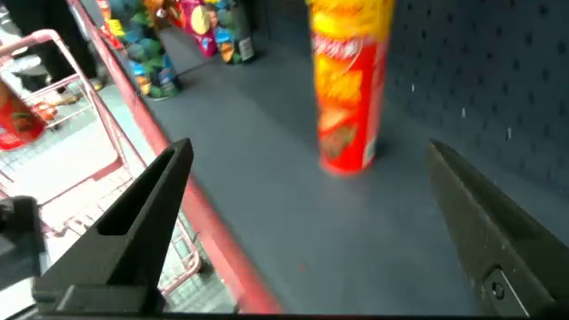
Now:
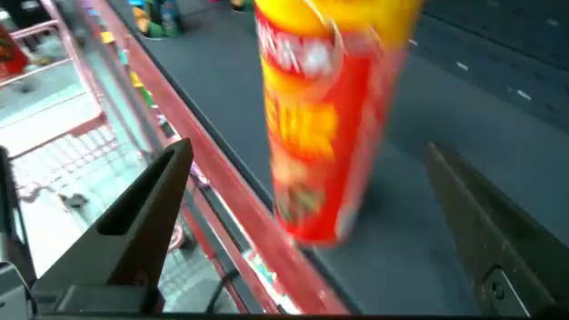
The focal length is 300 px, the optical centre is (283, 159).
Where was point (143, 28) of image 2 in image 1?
[145, 91]
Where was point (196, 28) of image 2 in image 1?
[193, 84]
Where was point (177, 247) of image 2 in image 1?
[195, 272]
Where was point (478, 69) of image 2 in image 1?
[436, 113]
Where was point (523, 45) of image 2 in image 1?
[467, 96]
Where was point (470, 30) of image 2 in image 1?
[424, 80]
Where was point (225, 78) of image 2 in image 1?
[214, 134]
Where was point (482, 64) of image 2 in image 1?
[438, 109]
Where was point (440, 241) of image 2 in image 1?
[386, 283]
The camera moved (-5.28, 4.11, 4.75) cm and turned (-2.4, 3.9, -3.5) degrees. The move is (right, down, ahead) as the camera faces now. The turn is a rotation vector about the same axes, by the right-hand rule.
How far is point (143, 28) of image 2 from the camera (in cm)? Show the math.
Same point in image 1: (145, 91)
Lens distortion: small
Corrected for the turn = (145, 91) rotated by (2.4, -3.9, 3.5) degrees = (123, 66)
Disparity in y = 66 - 28 = 38 px
Pixels from centre = 66 - 159 = -93 px
Depth = (focal length * move down - pixels from centre * move ahead) / disparity = (300 * 4.11 - (-93) * 4.75) / 38 = (1233 - (-441.75)) / 38 = 1674.75 / 38 = 44.1 cm
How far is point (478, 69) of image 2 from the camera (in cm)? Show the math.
Same point in image 1: (436, 113)
Lens distortion: small
Corrected for the turn = (436, 113) rotated by (2.4, -3.9, 3.5) degrees = (415, 110)
Disparity in x = 415 - 478 = -63 px
Pixels from centre = 415 - 283 = 132 px
Depth = (focal length * move right - pixels from centre * move ahead) / disparity = (300 * (-5.28) - 132 * 4.75) / (-63) = (-1584 - 627) / (-63) = -2211 / (-63) = 35.1 cm
